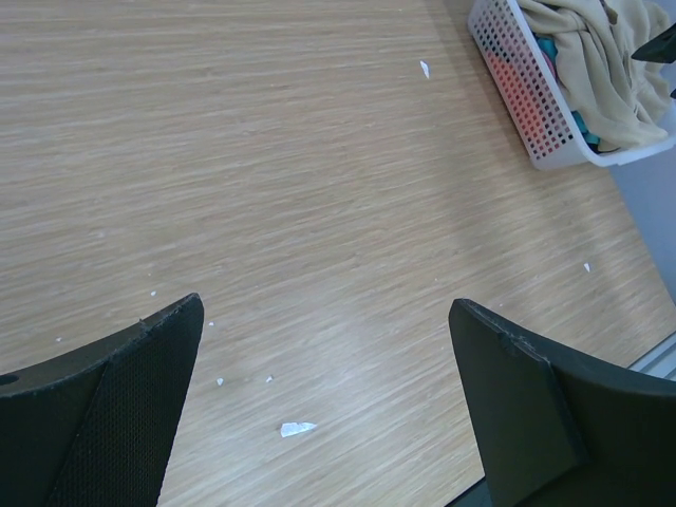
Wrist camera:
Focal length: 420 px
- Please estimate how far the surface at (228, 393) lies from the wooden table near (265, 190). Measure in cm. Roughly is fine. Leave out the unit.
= 21
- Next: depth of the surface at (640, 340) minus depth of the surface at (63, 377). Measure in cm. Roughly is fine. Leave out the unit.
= 54
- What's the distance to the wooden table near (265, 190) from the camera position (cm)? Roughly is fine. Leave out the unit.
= 45
